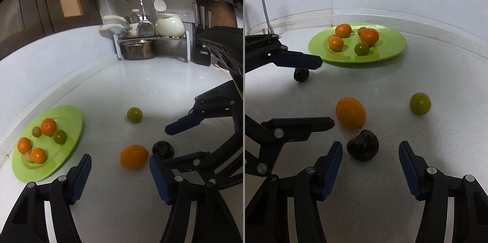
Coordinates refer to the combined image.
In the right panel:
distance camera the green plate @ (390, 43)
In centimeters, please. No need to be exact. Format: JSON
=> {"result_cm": 28}
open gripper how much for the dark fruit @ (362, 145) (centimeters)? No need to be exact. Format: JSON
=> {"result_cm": 3}
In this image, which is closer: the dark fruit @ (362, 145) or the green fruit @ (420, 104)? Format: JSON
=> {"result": "dark fruit"}
